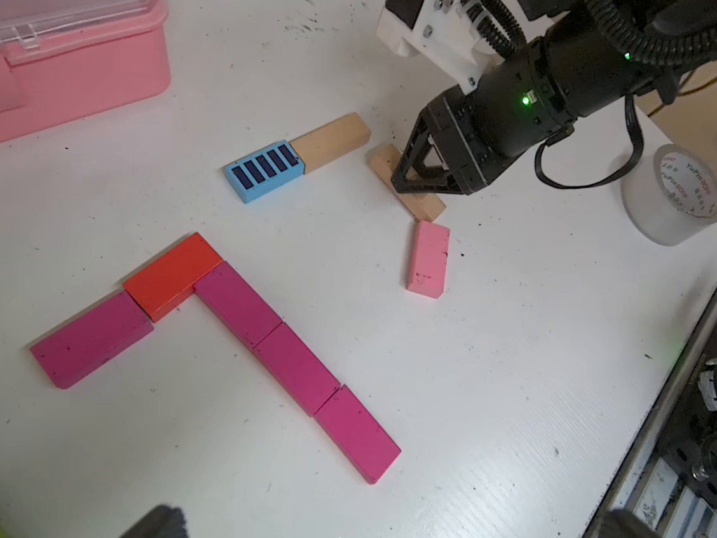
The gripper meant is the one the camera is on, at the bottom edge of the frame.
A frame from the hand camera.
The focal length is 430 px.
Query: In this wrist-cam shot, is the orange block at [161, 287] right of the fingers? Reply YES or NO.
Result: NO
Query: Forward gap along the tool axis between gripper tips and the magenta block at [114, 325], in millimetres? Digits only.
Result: 170
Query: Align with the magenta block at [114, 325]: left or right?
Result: left
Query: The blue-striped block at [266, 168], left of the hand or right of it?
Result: left
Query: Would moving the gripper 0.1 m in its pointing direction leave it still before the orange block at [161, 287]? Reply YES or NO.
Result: YES
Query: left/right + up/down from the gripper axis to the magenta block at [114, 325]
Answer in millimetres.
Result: left: 179 / down: 55
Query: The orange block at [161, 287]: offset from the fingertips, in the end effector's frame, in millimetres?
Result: left: 157 / down: 42 / forward: 194
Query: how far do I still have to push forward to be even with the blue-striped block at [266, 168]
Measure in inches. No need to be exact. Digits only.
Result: 11
